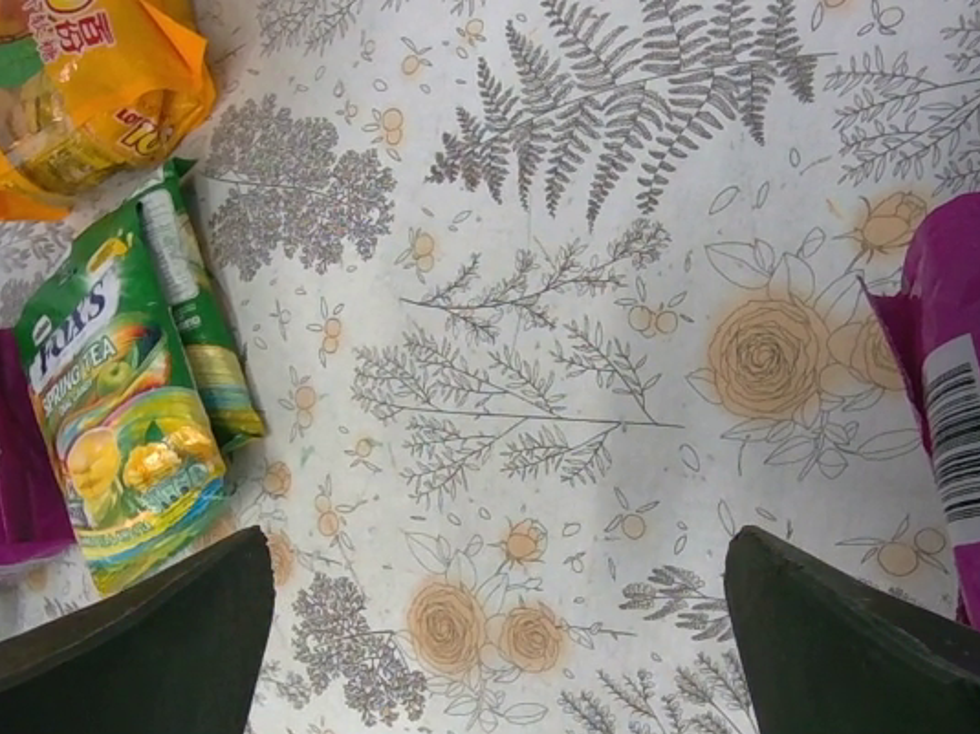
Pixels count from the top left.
Sideways adjustment for the orange candy bag at column 76, row 83, in inches? Just the number. Positive means right.

-7.9

